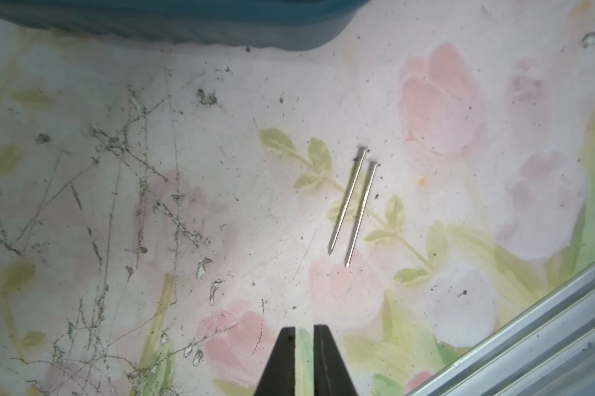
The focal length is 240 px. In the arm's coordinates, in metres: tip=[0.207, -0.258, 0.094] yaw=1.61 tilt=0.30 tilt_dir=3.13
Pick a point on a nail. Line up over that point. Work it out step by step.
Nail: pixel (374, 164)
Going straight down, the gripper lands at: (304, 259)
Offset right in the image ≈ 0.049 m
Offset up in the image ≈ 0.065 m
Image right, in the arm's axes = (cos(yaw), sin(yaw)) = (cos(1.61), sin(1.61)) = (-0.039, 0.999)
Image up, in the arm's axes = (-sin(yaw), cos(yaw)) = (-0.999, -0.039)
Move = offset right * image right + offset up * image up = 0.049 * (-0.039, 0.999) + 0.065 * (-0.999, -0.039) = (-0.067, 0.046) m
New position = tip + move = (0.207, -0.258) + (-0.067, 0.046) = (0.140, -0.212) m
Distance to move = sqrt((-0.067)^2 + 0.046^2) = 0.081 m
Already lined up (within 0.02 m)? 0.081 >= 0.02, so no
